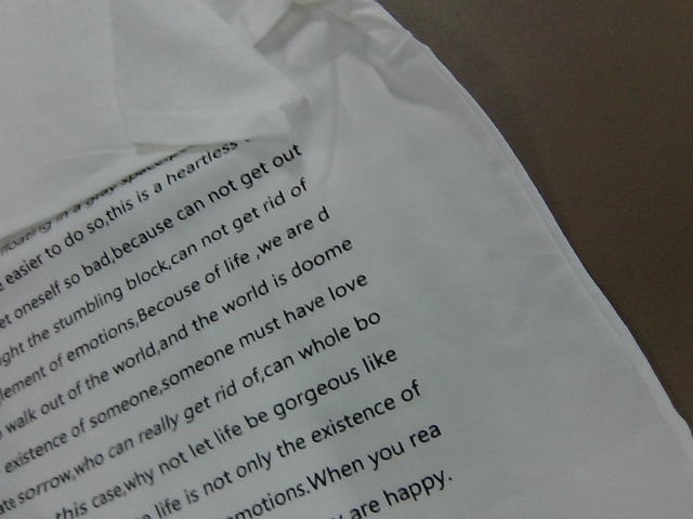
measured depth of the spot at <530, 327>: 25.8 cm.
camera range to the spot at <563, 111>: 27.1 cm.
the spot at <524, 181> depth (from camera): 26.9 cm.
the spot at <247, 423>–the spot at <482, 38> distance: 25.8 cm.
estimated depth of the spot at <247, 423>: 28.3 cm.
